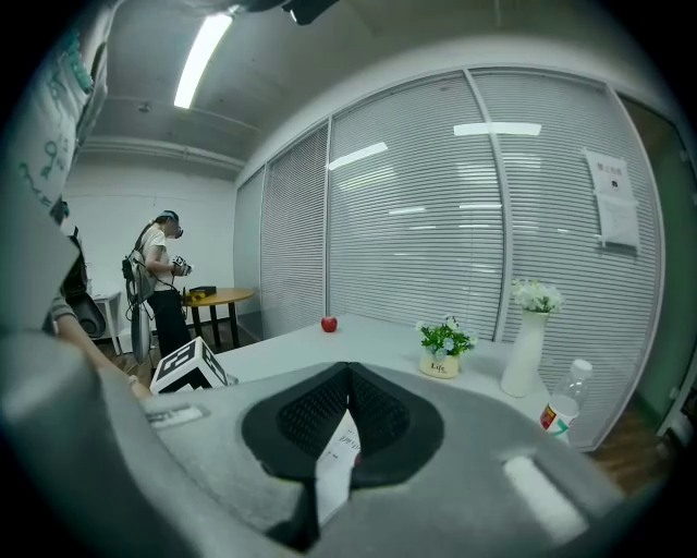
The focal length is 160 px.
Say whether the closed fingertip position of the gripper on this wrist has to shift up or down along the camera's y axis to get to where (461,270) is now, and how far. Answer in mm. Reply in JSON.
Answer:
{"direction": "up", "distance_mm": 96}

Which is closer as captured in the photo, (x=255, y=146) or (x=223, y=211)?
(x=255, y=146)

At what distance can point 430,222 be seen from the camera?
0.800 metres

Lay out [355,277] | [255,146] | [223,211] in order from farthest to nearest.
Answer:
1. [223,211]
2. [255,146]
3. [355,277]

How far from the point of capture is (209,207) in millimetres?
2185

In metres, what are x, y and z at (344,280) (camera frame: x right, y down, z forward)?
(-0.036, 0.009, 1.152)

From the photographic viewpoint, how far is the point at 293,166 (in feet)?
4.768

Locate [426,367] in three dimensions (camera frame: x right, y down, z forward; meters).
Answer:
(0.239, 0.276, 0.449)

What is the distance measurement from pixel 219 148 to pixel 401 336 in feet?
12.684

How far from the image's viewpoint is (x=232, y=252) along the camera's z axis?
2527 millimetres

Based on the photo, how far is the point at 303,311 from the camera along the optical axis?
4.690 feet

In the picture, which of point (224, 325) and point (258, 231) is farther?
point (224, 325)

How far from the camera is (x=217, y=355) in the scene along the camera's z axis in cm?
48.2

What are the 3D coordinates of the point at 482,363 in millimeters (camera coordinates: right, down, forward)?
(488, 308, 464)

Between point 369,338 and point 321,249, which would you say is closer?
point 369,338

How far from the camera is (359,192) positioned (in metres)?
1.036

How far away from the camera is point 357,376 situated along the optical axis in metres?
0.092

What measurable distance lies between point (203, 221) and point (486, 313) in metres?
3.646

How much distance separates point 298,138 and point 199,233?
7.220ft

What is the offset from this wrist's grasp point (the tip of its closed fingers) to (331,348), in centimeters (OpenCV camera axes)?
(-6.6, 22.3, 52.1)

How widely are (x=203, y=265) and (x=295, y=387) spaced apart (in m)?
3.205

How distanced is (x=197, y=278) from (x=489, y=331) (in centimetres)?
350.9

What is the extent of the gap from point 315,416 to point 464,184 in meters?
1.024

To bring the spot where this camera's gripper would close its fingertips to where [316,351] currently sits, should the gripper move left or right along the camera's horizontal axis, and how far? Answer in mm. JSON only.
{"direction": "left", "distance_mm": 122}

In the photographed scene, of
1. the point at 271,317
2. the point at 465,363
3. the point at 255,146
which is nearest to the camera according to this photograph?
the point at 465,363

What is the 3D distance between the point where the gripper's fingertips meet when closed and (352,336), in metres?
0.687

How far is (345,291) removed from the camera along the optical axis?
1.150m
